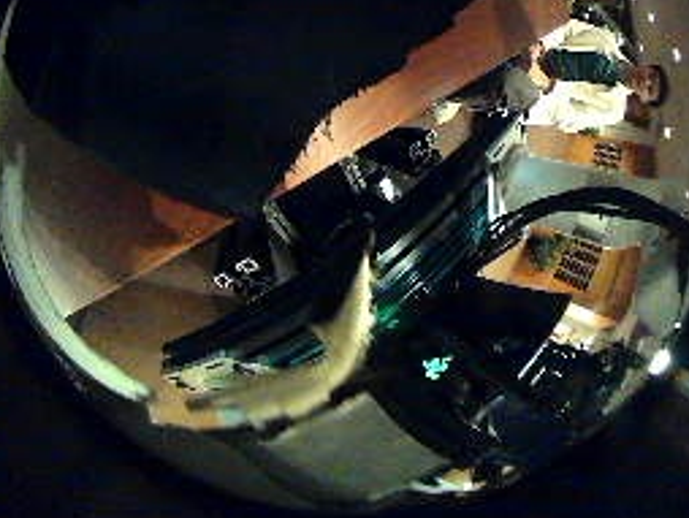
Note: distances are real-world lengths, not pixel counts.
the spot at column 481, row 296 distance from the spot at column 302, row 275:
30 centimeters
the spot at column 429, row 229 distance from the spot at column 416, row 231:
2 centimeters
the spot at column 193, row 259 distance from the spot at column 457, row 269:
96 centimeters
